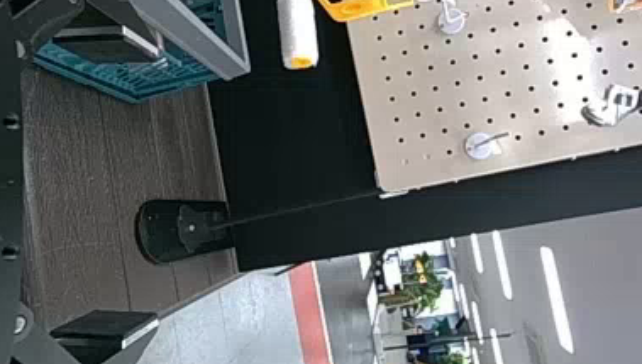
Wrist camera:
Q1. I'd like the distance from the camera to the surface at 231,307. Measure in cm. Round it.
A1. 186

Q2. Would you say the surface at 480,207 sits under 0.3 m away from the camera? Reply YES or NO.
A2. NO

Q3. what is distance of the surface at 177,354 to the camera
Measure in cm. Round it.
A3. 139

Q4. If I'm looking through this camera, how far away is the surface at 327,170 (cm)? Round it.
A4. 59

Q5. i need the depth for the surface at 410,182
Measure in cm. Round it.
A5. 49

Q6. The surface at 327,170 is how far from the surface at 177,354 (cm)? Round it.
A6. 118

